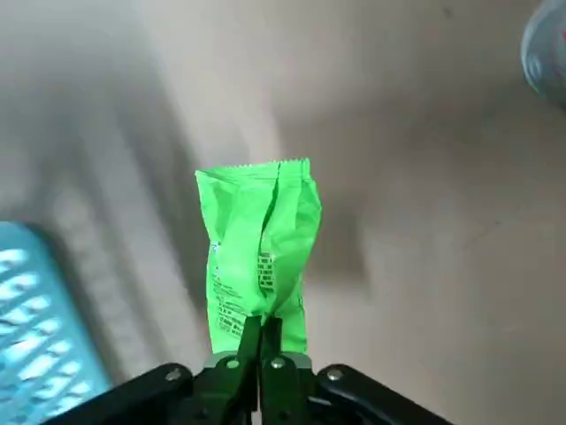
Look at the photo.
larger camera distance pixel (86, 376) or the crinkled green snack at pixel (257, 257)	Pixel (86, 376).
closest between pixel (46, 291) and pixel (496, 149)	Pixel (496, 149).
viewer distance to pixel (203, 256)	24.4 cm.
less depth (pixel (151, 161) vs pixel (262, 359))	Pixel (262, 359).
